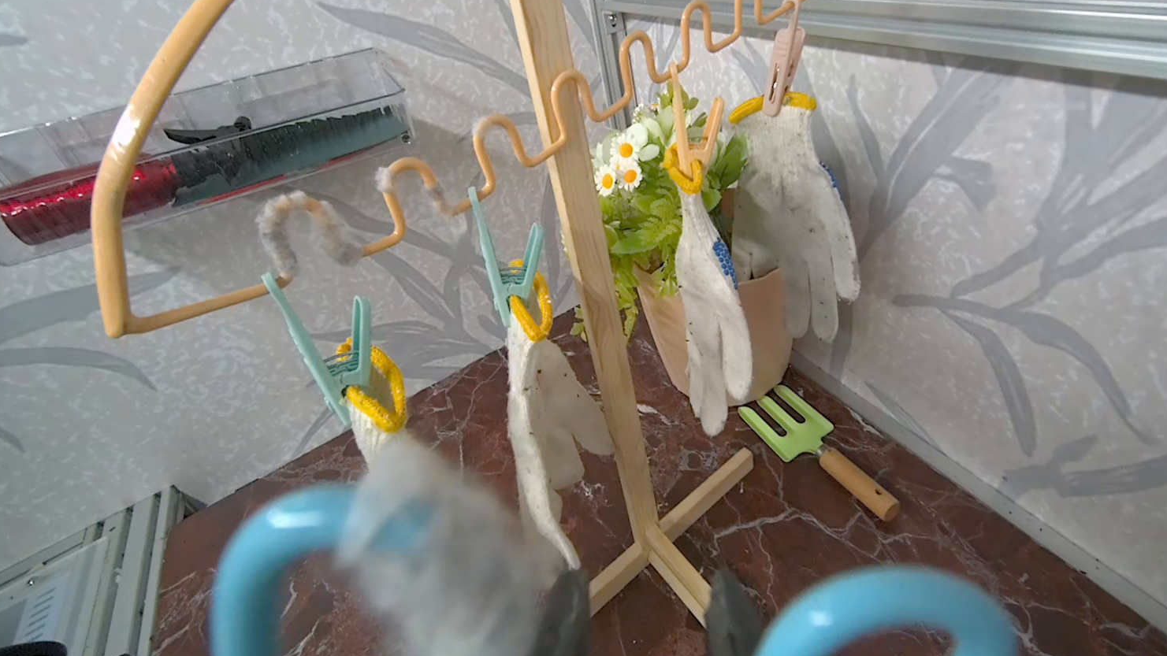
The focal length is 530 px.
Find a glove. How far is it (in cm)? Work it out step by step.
Position in the image: (793, 232)
Opposite edges: (755, 113), (819, 338)
Apparent span = √((819 - 755)² + (338 - 113)²) = 234 px
True span ≈ 20.5 cm
Depth = focal length × true span / apparent span = 530 × 20.5 / 234 = 46.4 cm
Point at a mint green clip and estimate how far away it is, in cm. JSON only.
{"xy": [341, 370], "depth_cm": 24.5}
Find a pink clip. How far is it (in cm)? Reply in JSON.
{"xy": [788, 38], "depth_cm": 37.0}
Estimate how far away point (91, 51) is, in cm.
49.2
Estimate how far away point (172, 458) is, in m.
0.67
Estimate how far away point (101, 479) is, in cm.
63.4
